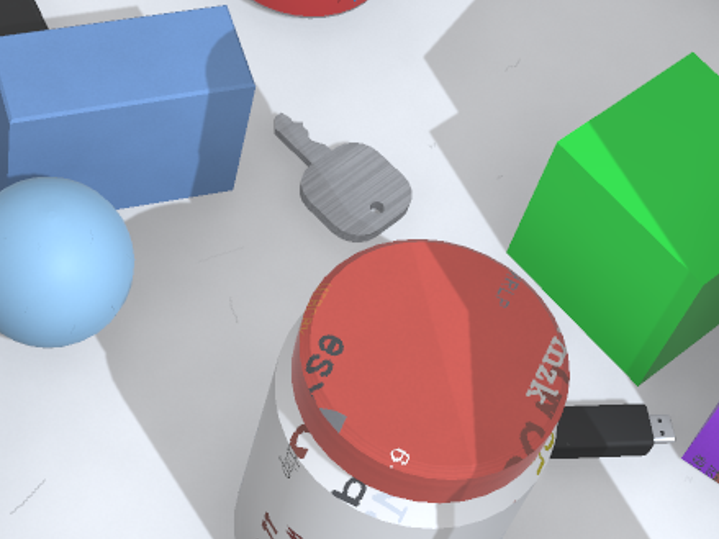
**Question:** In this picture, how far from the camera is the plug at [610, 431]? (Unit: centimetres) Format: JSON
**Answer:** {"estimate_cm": 48.6}

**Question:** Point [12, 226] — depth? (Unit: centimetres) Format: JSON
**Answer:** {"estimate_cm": 44.7}

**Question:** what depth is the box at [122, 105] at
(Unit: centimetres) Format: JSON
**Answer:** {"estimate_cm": 46.4}

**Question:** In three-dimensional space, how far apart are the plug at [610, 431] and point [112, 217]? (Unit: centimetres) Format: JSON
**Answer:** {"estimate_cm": 13.9}

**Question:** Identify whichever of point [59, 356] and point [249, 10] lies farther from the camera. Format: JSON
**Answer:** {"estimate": "point [249, 10]"}

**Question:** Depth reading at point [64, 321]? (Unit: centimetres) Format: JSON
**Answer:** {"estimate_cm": 45.2}

